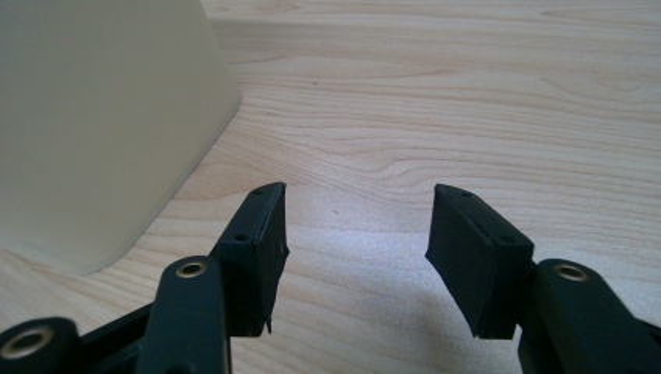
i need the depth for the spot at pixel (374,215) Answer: 149 mm
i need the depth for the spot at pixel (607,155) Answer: 144 mm
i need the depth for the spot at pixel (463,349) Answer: 114 mm
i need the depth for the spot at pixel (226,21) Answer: 280 mm
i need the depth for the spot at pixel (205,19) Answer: 173 mm
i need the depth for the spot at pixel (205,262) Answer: 70 mm
